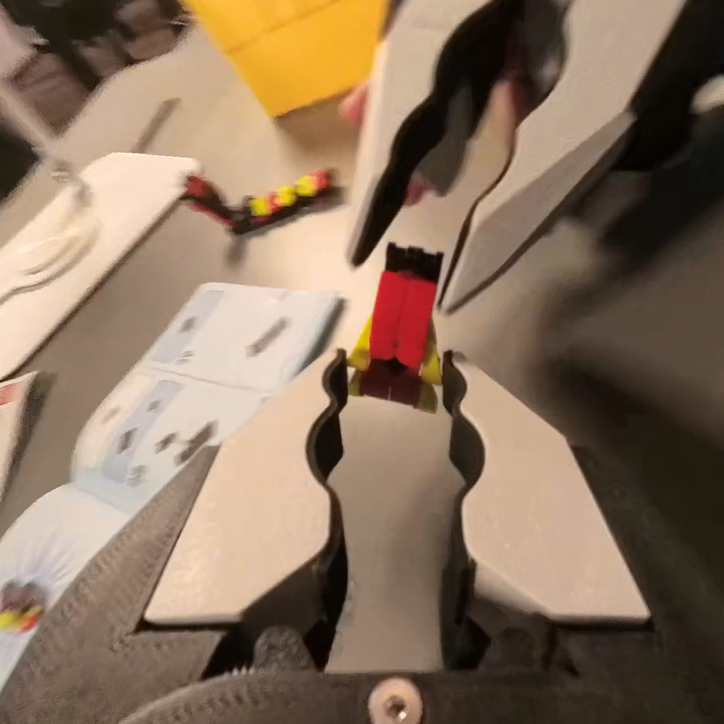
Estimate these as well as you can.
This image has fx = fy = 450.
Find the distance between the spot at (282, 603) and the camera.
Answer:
6.4 centimetres
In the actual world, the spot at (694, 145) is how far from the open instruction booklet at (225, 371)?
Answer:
24.6 centimetres
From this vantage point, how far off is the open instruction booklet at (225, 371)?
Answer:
23.3 centimetres
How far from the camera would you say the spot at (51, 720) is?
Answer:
5.2 centimetres
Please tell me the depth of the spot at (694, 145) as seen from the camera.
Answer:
20.4 centimetres
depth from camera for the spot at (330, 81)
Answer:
36.1 centimetres
